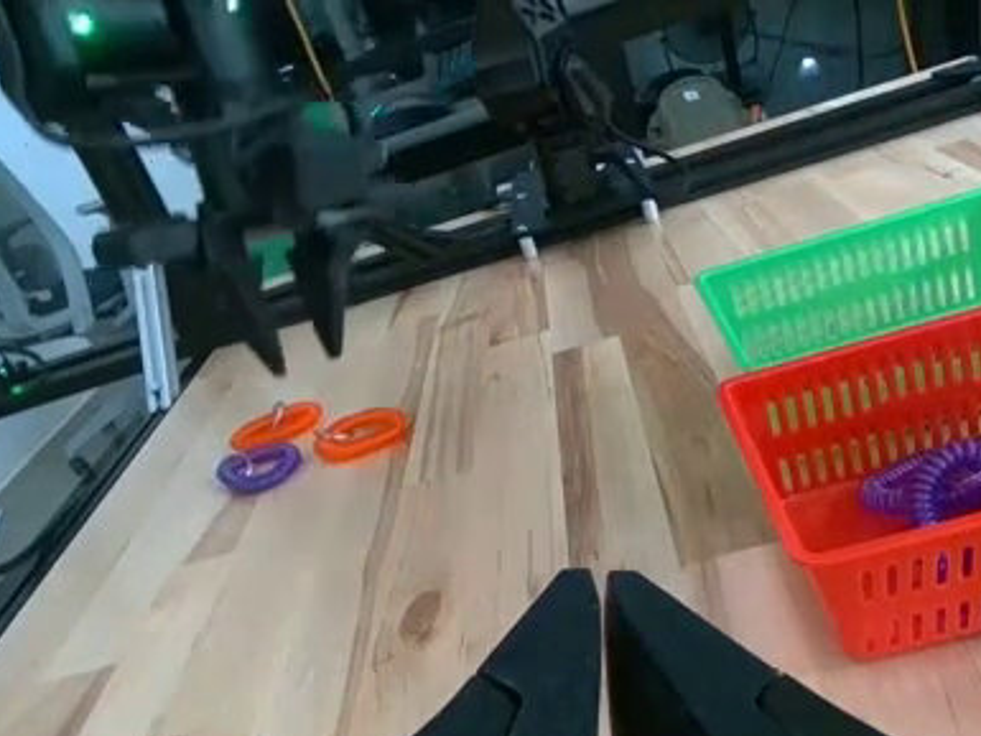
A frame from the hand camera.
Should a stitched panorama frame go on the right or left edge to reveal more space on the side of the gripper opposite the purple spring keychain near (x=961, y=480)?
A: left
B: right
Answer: A
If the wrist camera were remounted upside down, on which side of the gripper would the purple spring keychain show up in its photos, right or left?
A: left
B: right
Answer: A
